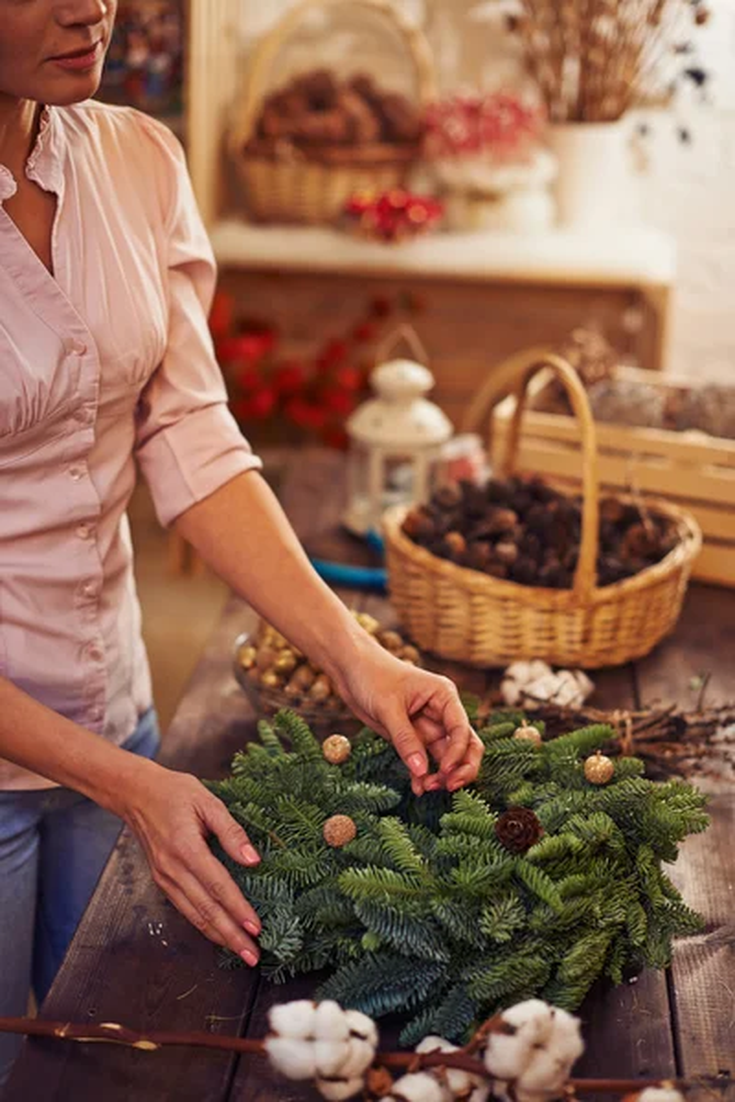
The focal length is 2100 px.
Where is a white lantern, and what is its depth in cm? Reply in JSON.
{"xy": [394, 445], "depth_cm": 249.4}
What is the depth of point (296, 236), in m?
3.672
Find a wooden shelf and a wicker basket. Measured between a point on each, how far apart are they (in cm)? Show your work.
Wooden shelf: at (456, 256), depth ≈ 355.1 cm
Wicker basket: at (539, 610), depth ≈ 216.7 cm
Offset in the image plane ≈ 56.0 cm
Depth offset = 355.1 − 216.7 = 138.4 cm
Straight-line distance = √(offset in the image plane² + depth offset²) = √(56.0² + 138.4²) = 149.3 cm
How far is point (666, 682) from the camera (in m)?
2.202
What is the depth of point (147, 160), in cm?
198.4
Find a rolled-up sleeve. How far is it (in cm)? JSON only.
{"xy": [188, 366], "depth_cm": 201.2}
